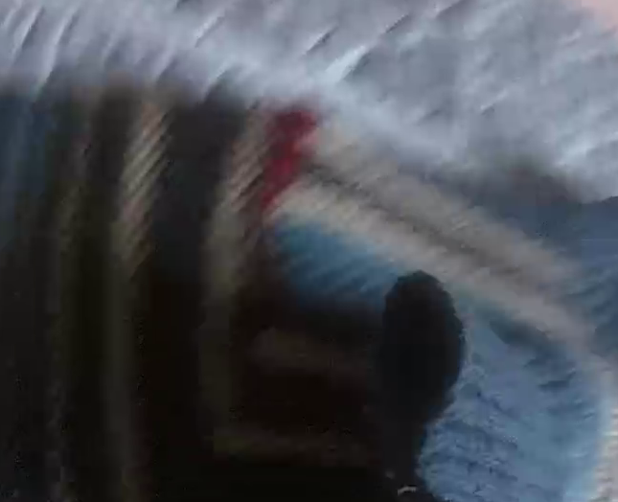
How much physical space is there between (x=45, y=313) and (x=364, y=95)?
0.142 metres

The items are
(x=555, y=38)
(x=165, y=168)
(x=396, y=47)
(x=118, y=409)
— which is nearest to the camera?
(x=118, y=409)

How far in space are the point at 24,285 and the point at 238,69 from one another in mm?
106

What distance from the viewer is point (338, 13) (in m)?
0.238

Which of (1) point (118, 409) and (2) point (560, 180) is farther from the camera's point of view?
(2) point (560, 180)

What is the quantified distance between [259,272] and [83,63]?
0.097m

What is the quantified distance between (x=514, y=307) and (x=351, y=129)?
9.0cm

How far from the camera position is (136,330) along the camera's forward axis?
16.2 cm

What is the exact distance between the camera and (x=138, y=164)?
18.1cm

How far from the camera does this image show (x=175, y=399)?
157 mm

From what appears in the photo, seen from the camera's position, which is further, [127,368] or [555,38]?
[555,38]

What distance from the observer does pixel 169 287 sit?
169mm

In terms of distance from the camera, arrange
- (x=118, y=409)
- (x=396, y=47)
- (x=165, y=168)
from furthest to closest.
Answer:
(x=396, y=47)
(x=165, y=168)
(x=118, y=409)

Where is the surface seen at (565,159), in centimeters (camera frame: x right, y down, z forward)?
(12.1, -4.8, 26.2)

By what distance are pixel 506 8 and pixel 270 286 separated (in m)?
0.218

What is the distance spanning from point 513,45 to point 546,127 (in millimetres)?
52

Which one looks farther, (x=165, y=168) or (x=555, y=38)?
(x=555, y=38)

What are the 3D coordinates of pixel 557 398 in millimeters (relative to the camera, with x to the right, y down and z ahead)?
(89, 52, 193)

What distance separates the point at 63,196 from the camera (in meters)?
0.169

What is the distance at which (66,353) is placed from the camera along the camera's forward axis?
0.503 ft

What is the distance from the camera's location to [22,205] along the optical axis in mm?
163

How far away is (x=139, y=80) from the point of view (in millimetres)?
192

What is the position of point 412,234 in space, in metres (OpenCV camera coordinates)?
(0.036, -0.006, 0.207)
